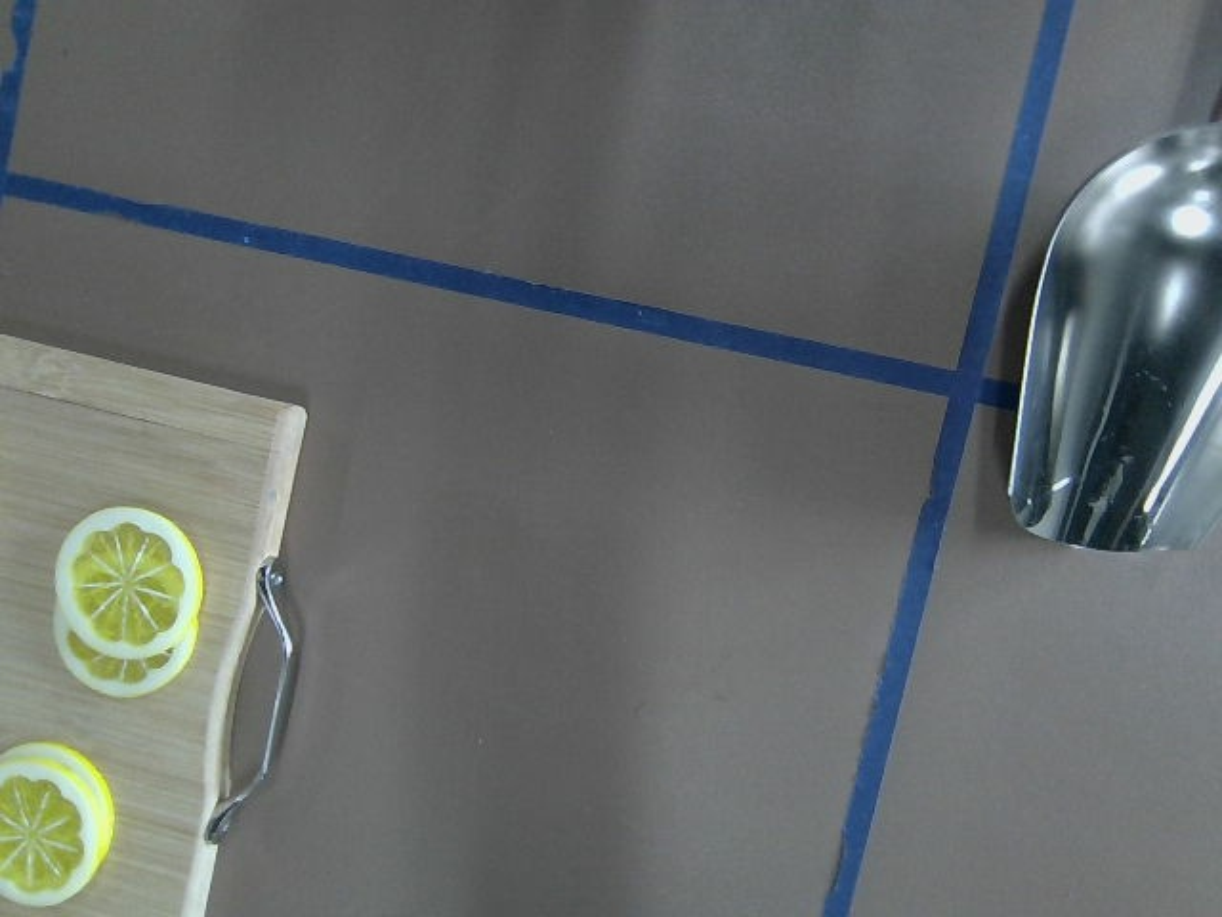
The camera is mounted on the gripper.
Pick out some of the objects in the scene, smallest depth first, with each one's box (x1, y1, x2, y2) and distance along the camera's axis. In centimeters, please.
1. metal scoop: [1008, 124, 1222, 550]; 30.6 cm
2. yellow lemon slice: [55, 506, 202, 659]; 33.9 cm
3. yellow lemon slice: [53, 609, 199, 699]; 34.5 cm
4. yellow lemon slice: [0, 757, 109, 907]; 34.5 cm
5. wooden tray: [0, 336, 306, 917]; 34.7 cm
6. yellow lemon slice: [0, 741, 115, 864]; 34.8 cm

